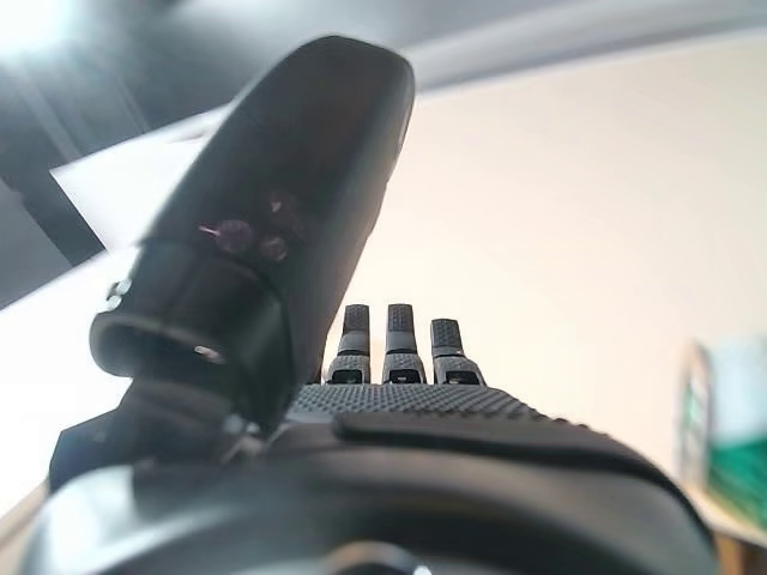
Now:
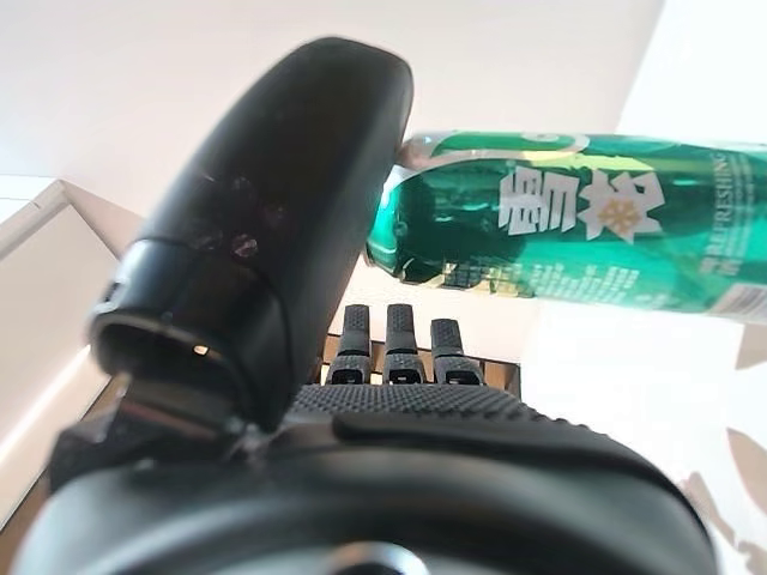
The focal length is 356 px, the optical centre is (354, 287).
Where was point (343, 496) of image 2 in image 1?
on the gripper
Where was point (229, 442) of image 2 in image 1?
on the gripper
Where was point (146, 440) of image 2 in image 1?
on the gripper
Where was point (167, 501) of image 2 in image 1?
on the gripper
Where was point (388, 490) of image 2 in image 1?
on the gripper
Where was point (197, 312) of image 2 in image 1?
on the gripper
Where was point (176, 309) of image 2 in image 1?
on the gripper
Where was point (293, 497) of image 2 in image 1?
on the gripper
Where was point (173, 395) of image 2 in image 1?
on the gripper
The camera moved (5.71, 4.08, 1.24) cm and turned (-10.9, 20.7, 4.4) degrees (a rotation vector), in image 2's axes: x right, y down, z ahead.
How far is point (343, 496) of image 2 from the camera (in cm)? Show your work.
Match in image 1: it moves with the camera, so can't triangulate
Depth ≈ 4.7 cm
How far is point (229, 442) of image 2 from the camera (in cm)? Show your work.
Match in image 1: it moves with the camera, so can't triangulate
Depth ≈ 5.2 cm
